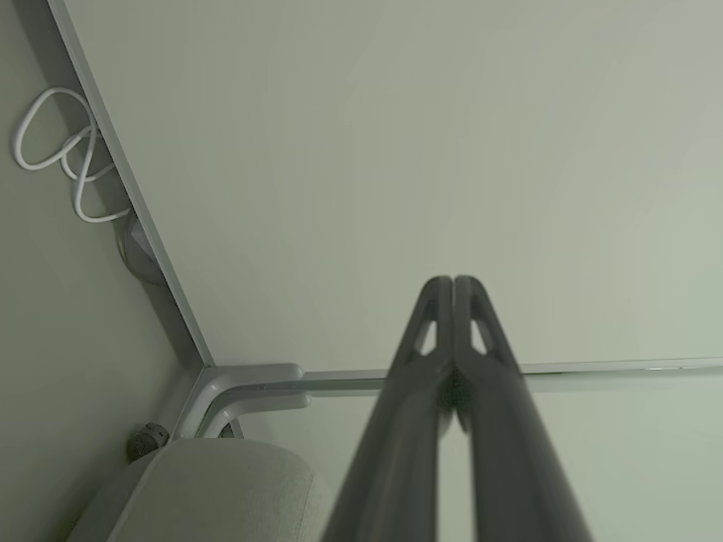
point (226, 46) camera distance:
63.7 cm
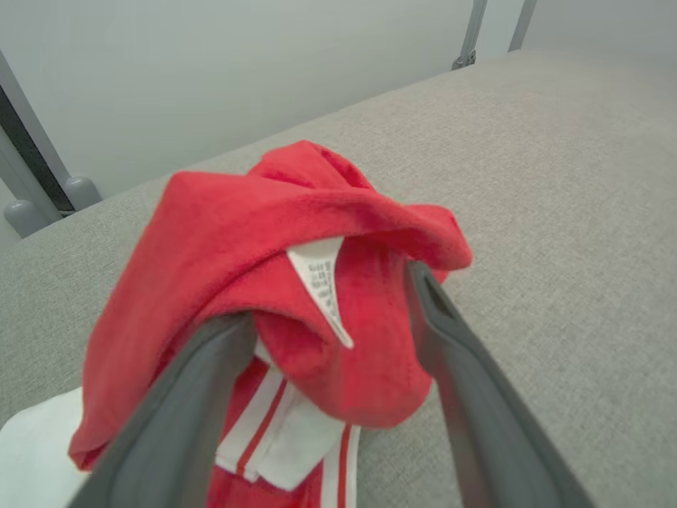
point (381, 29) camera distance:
71.3 cm
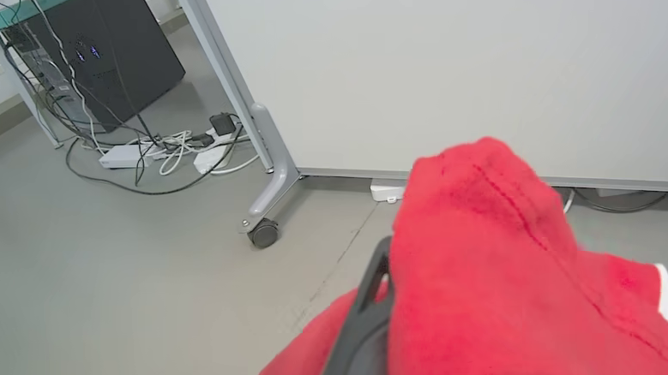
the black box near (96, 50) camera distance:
178.3 cm
